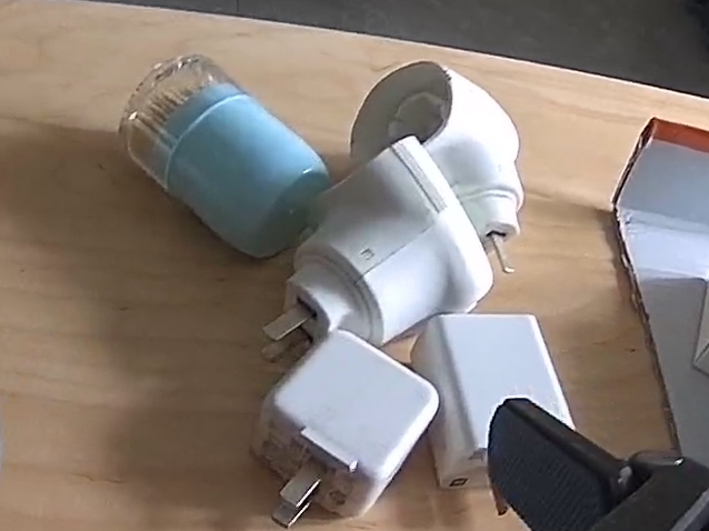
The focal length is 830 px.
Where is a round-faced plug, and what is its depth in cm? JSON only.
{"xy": [445, 122], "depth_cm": 28.0}
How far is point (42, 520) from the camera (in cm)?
21.0
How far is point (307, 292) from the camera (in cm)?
24.1
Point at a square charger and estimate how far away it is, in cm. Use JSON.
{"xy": [345, 427], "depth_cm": 21.4}
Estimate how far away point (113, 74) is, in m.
0.358
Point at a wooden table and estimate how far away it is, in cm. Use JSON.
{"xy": [28, 306], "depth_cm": 26.1}
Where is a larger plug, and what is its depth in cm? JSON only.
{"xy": [395, 256], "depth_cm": 24.3}
